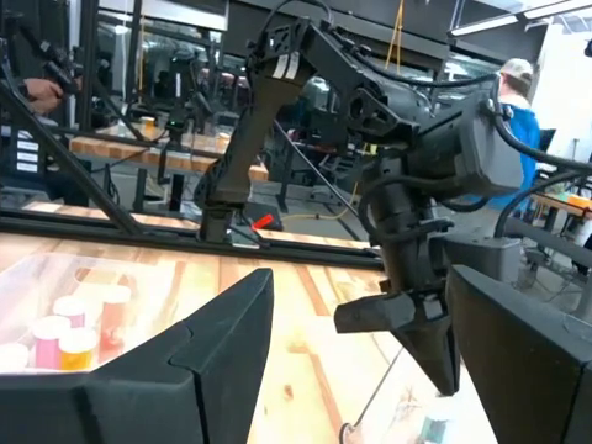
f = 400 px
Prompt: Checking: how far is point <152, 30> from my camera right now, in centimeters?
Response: 420.6 centimeters

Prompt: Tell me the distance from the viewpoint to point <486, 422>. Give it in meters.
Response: 0.412 meters

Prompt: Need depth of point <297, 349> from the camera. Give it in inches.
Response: 19.4 inches

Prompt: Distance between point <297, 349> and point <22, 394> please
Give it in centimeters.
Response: 47.8 centimeters

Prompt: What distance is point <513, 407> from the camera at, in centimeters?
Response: 7.3 centimeters

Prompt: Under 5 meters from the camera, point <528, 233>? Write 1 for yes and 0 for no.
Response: 1

